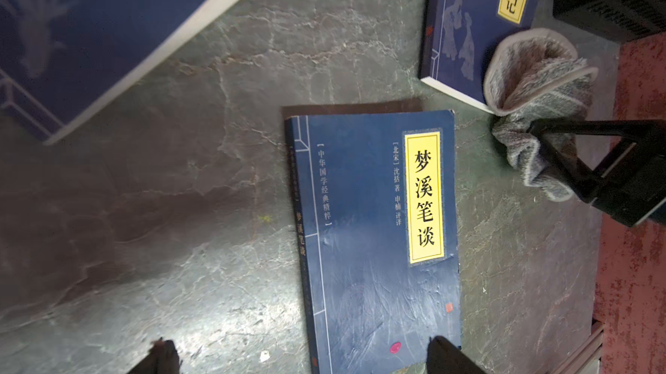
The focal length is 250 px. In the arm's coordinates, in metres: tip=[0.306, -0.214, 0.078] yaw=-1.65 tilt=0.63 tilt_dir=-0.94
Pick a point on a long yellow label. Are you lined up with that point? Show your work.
Long yellow label: pixel (422, 149)
Going straight down, the gripper lands at: (250, 288)
Offset right in the image ~ 0.130 m
Offset up in the image ~ 0.085 m
Image right, in the arm's axes = (cos(yaw), sin(yaw)) = (cos(-1.65), sin(-1.65)) = (-0.079, -0.997)
Image up, in the arm's axes = (-sin(yaw), cos(yaw)) = (0.997, -0.079)
Move = offset right * image right + offset up * image up = 0.130 * (-0.079, -0.997) + 0.085 * (0.997, -0.079) = (0.074, -0.136) m
Goal = tip + move = (0.306, -0.214) + (0.074, -0.136) = (0.380, -0.350) m
Distance to move = sqrt(0.074**2 + (-0.136)**2) = 0.155 m
Lined up (within 0.02 m)? 0.155 >= 0.02, so no
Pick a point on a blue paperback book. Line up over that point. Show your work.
Blue paperback book: pixel (52, 48)
Going straight down, the gripper lands at: (250, 288)
Offset right in the image ~ -0.079 m
Offset up in the image ~ 0.107 m
Image right, in the arm's axes = (cos(yaw), sin(yaw)) = (cos(-1.65), sin(-1.65)) = (-0.079, -0.997)
Image up, in the arm's axes = (-sin(yaw), cos(yaw)) = (0.997, -0.079)
Move = offset right * image right + offset up * image up = -0.079 * (-0.079, -0.997) + 0.107 * (0.997, -0.079) = (0.113, 0.070) m
Goal = tip + move = (0.306, -0.214) + (0.113, 0.070) = (0.419, -0.144) m
Distance to move = sqrt(0.113**2 + 0.070**2) = 0.133 m
Lined up before the move (within 0.02 m)? 0.133 >= 0.02, so no
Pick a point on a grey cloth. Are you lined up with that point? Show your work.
Grey cloth: pixel (539, 79)
Going straight down, the gripper lands at: (250, 288)
Offset right in the image ~ 0.252 m
Offset up in the image ~ 0.146 m
Image right, in the arm's axes = (cos(yaw), sin(yaw)) = (cos(-1.65), sin(-1.65)) = (-0.079, -0.997)
Image up, in the arm's axes = (-sin(yaw), cos(yaw)) = (0.997, -0.079)
Move = offset right * image right + offset up * image up = 0.252 * (-0.079, -0.997) + 0.146 * (0.997, -0.079) = (0.126, -0.263) m
Goal = tip + move = (0.306, -0.214) + (0.126, -0.263) = (0.432, -0.477) m
Distance to move = sqrt(0.126**2 + (-0.263)**2) = 0.292 m
Lined up (within 0.02 m)? 0.292 >= 0.02, so no
